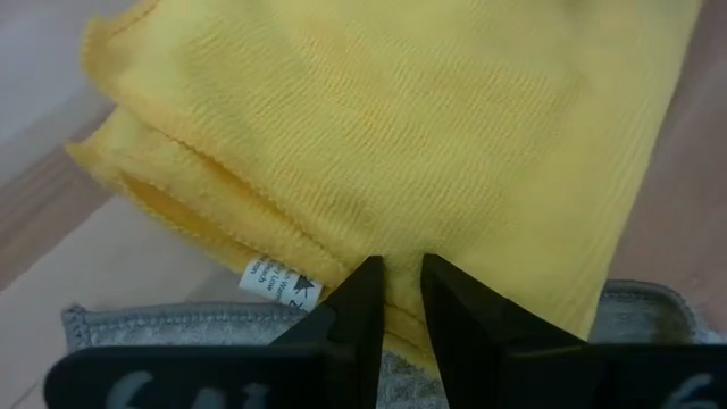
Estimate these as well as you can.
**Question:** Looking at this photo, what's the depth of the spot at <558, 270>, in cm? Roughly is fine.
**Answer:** The spot at <558, 270> sits about 10 centimetres away.

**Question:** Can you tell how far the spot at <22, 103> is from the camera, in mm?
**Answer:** It's 123 millimetres away.

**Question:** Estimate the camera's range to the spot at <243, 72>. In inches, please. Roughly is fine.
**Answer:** About 5 inches from the camera.

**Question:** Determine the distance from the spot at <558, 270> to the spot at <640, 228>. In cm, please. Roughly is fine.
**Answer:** Best guess: 4 centimetres.

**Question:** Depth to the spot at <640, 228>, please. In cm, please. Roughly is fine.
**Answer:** That's 11 centimetres.

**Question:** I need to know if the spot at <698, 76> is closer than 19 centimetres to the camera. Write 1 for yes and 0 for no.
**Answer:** 1

